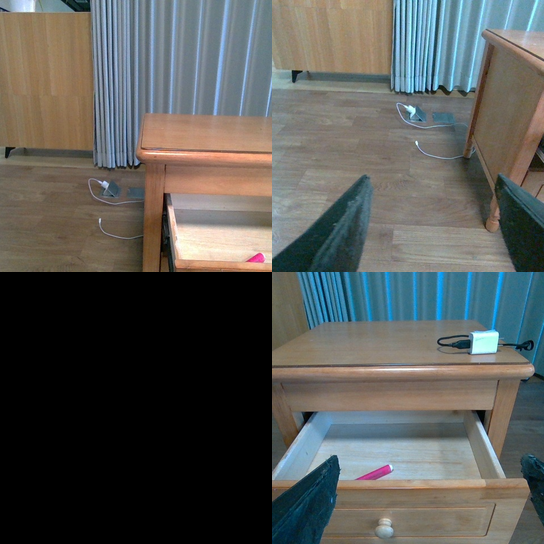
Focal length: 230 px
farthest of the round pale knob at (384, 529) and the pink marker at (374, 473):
The pink marker.
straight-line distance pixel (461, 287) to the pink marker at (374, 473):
130.2 cm.
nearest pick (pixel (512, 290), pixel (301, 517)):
Pixel (301, 517).
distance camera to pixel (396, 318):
143.3 cm.
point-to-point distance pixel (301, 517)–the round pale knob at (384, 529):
25.0 cm.
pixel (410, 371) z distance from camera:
37.2 cm.
